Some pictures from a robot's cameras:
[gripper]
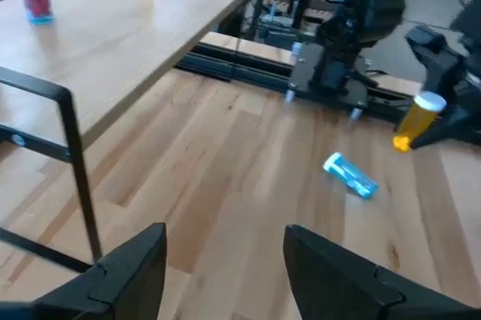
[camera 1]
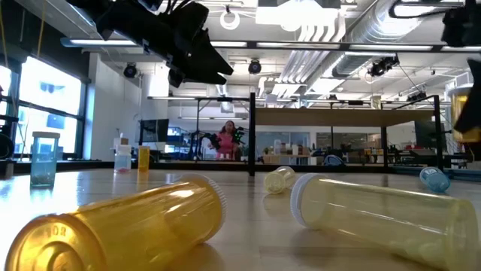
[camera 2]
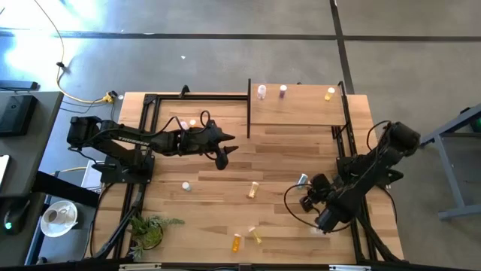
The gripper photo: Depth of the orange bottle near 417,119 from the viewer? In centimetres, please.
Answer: 30.7 cm.
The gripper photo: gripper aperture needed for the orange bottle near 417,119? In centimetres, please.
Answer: 2.3 cm.
